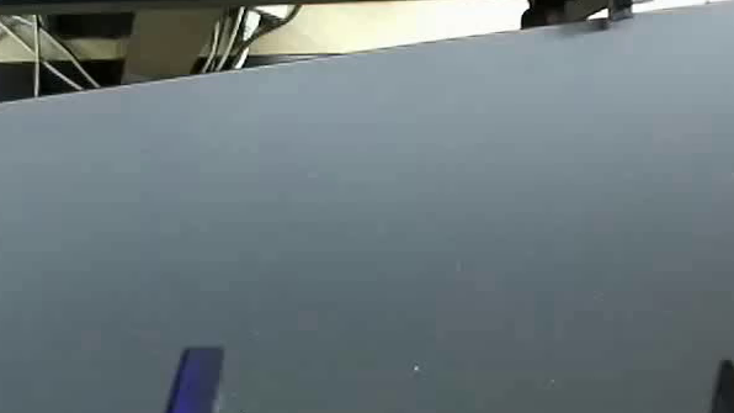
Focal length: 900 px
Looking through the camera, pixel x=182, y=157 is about 55.8 cm away.
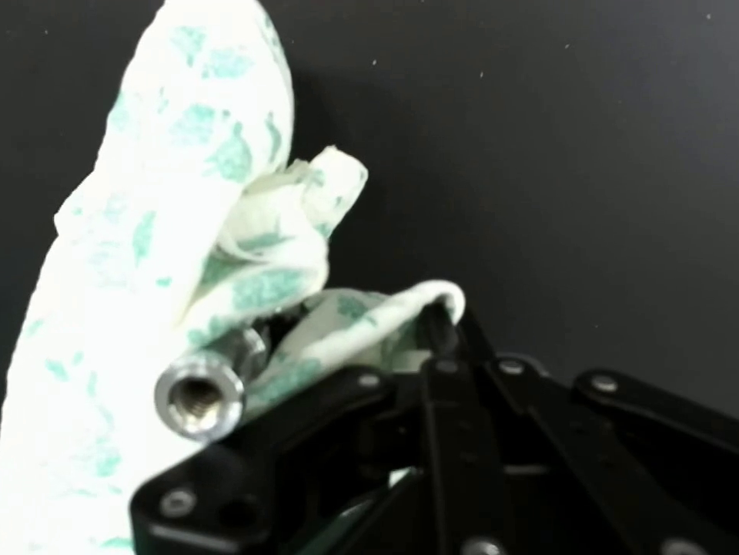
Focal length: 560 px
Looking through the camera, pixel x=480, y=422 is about 10.0 cm away.
